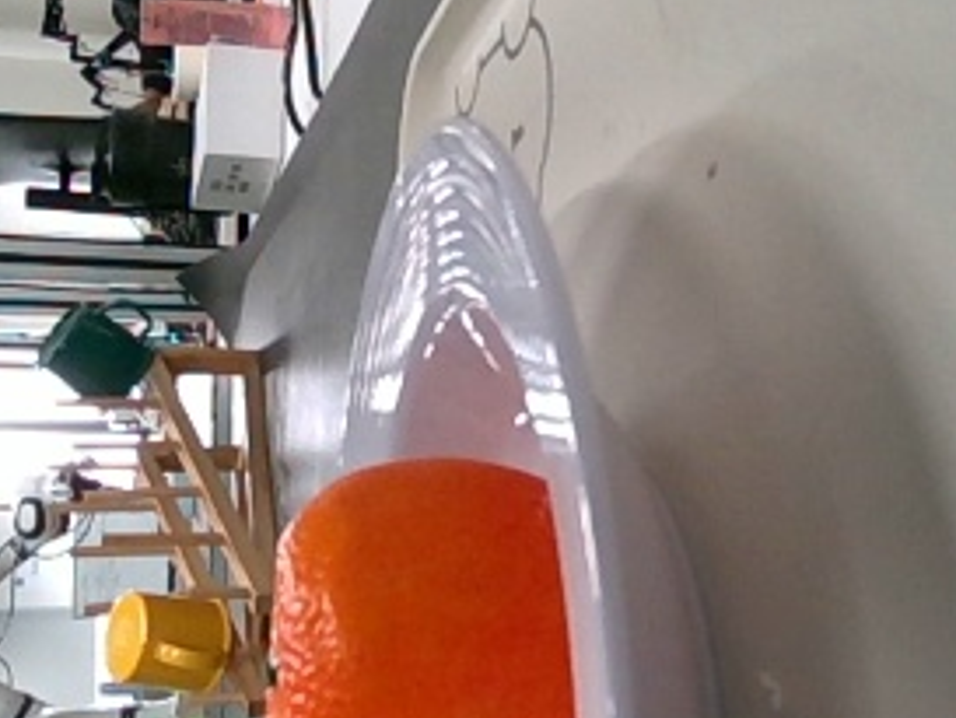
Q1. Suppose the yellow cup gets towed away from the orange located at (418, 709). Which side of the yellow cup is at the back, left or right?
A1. Right

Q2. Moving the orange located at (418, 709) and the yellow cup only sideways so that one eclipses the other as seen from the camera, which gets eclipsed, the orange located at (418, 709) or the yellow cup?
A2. The yellow cup

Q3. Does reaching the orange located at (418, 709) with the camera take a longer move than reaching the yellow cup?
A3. No

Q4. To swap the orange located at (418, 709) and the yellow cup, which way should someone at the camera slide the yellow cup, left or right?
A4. Right

